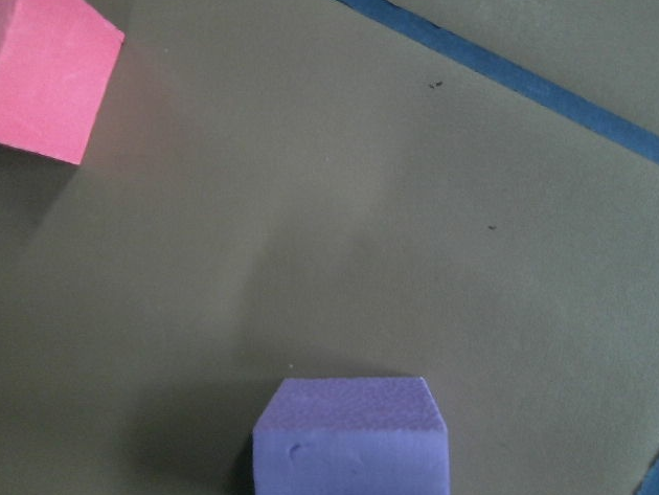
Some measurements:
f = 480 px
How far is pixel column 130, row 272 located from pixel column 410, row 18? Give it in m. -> 0.167
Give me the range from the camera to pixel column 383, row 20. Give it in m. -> 0.209
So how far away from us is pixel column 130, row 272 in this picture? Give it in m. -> 0.219
